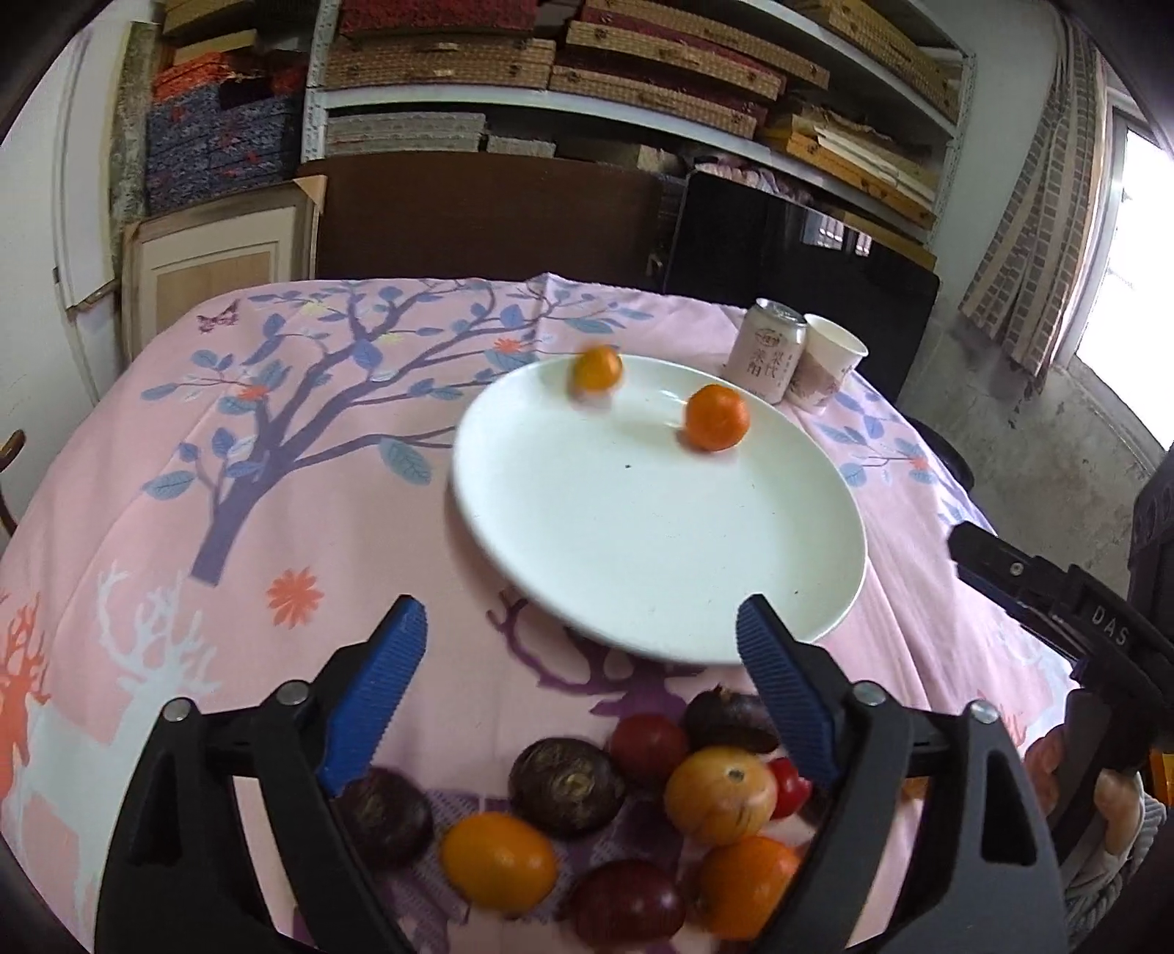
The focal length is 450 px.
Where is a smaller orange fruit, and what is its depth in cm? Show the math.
Pixel: (596, 370)
Opposite edges: (572, 371), (621, 367)
Apparent size = sqrt((621 - 572)^2 + (371 - 367)^2) = 49 px
Actual size ≈ 3.7 cm
Depth = focal length * actual size / apparent size = 450 * 3.7 / 49 = 34.0 cm
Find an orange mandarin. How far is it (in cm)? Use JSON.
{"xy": [717, 417], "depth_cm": 30.8}
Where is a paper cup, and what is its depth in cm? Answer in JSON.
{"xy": [830, 360], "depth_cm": 37.4}
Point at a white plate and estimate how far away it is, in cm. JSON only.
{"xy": [646, 558], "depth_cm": 24.2}
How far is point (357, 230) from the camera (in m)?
0.86
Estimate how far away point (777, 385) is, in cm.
39.7
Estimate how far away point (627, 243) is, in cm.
102.0
